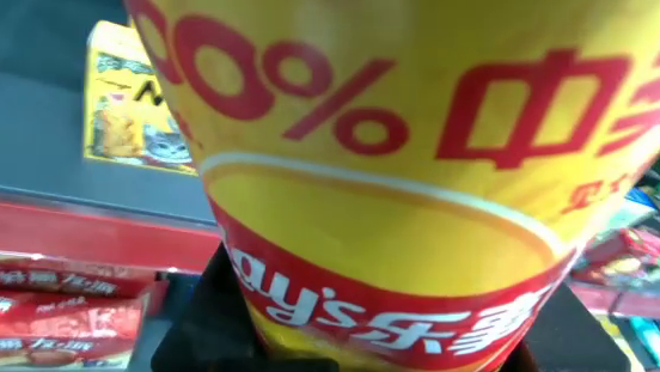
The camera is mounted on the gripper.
**Question:** The spot at pixel (653,304) and the chip tube at (414,114): distance? Use a full sentence.
**Answer:** The straight-line distance between the spot at pixel (653,304) and the chip tube at (414,114) is 75.2 cm.

**Question:** Would you say the yellow box at (139,114) is behind the chip tube at (414,114), depth-wise, from the camera's view? Answer yes or no.
**Answer:** Yes.

**Question:** Depth estimate for the spot at pixel (373,296), please. Use a full sentence.
**Answer:** Along the camera's viewing axis, the spot at pixel (373,296) is 5.7 cm out.

